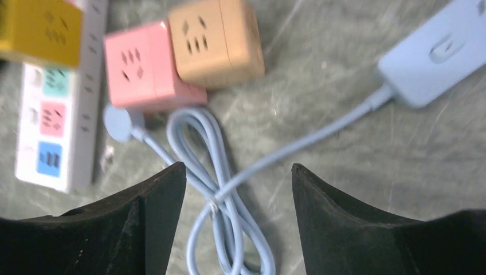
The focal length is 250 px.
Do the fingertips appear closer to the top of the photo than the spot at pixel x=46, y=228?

yes

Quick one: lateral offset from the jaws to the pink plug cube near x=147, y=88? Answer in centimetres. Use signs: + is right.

-7.1

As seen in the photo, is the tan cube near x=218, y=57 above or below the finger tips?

above

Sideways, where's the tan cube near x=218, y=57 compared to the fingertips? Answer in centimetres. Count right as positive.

-1.5

